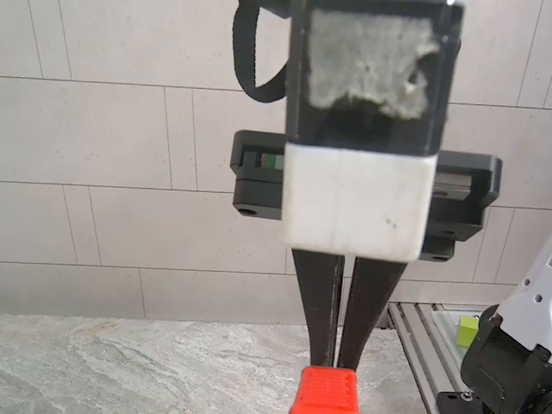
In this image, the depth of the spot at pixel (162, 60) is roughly 60.6 centimetres.
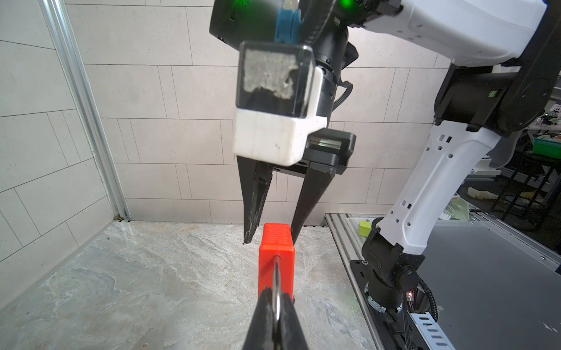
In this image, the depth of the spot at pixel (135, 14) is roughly 50.0 centimetres.
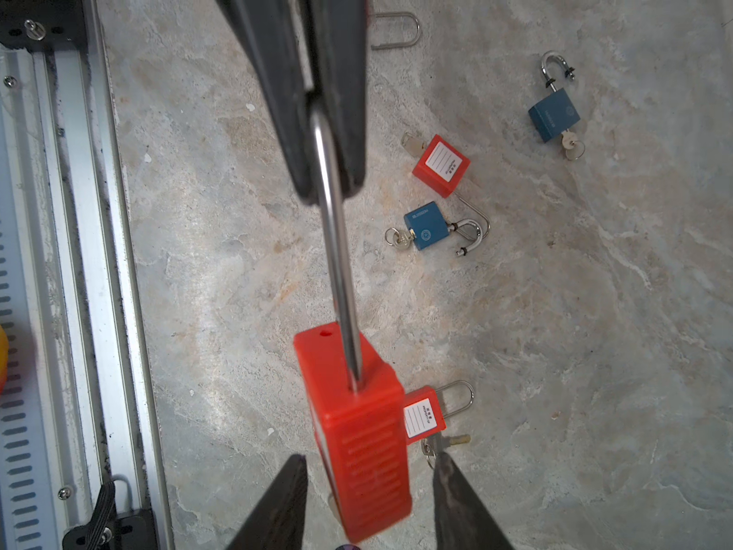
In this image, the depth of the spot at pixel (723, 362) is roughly 36.8 centimetres.
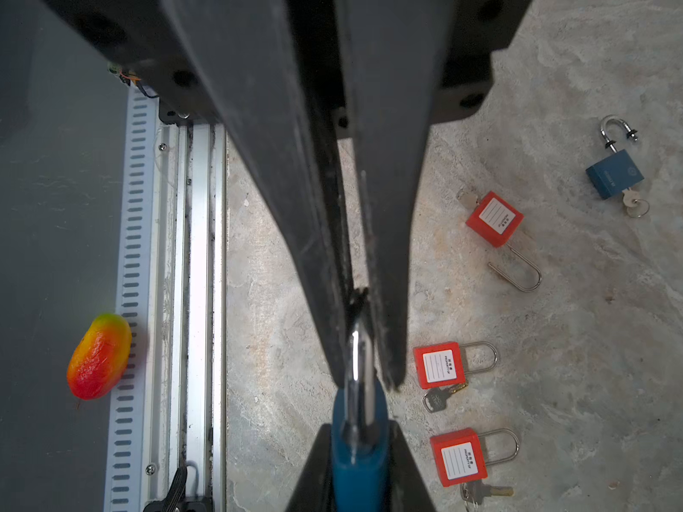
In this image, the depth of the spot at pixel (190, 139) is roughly 39.6 centimetres.
